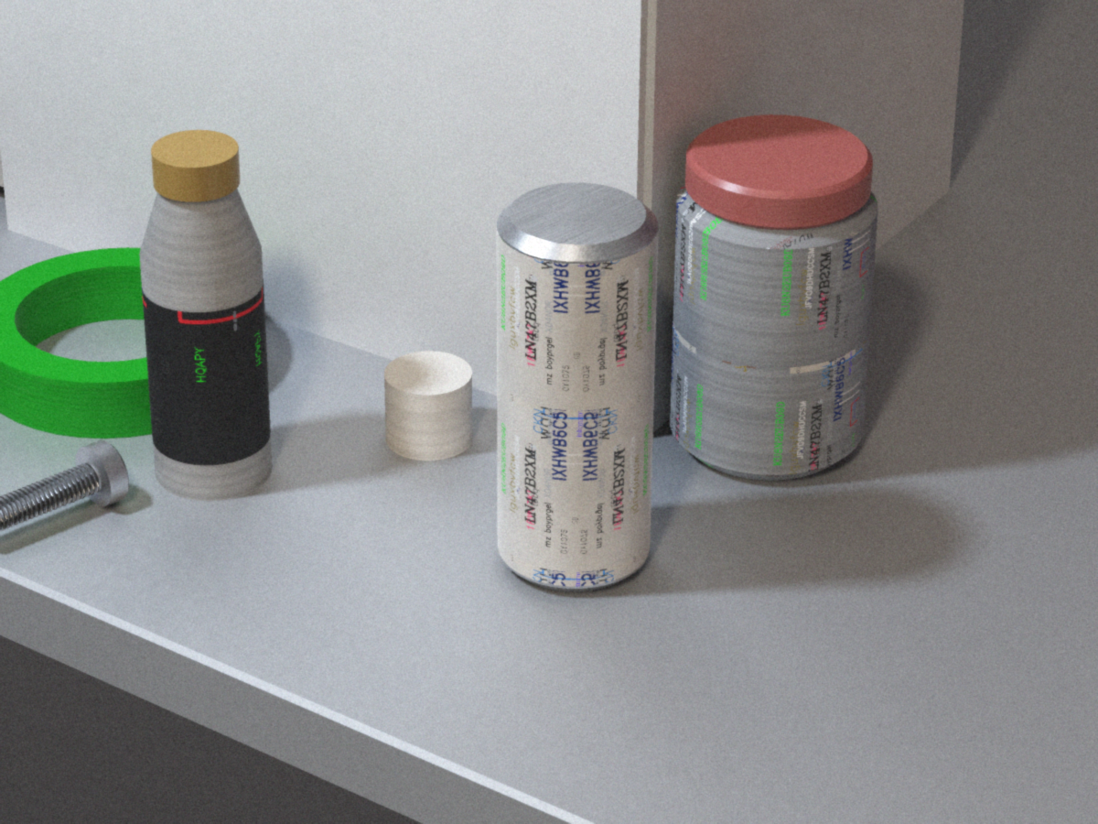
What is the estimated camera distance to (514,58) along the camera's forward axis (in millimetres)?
1094

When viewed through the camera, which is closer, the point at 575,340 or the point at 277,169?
the point at 575,340

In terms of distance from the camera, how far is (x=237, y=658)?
1.02 meters

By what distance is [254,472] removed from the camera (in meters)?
1.11

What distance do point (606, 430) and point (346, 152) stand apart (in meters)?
0.20

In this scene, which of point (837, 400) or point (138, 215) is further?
point (138, 215)

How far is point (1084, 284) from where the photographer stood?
124.9 cm

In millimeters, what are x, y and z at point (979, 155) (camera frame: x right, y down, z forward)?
(189, -113, 1352)

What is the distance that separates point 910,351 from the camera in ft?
3.94

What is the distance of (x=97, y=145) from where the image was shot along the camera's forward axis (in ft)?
4.05

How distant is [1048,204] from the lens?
4.302 feet

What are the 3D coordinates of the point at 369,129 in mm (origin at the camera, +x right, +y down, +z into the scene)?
(-67, -105, 1147)

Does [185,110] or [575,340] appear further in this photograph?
[185,110]

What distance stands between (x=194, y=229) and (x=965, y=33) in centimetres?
53.6

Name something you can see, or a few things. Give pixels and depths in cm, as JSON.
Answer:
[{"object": "can", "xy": [575, 384], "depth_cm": 100.9}, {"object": "cylinder", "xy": [428, 406], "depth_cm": 111.7}]

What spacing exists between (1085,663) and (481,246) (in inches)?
10.91

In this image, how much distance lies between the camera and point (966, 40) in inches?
57.45
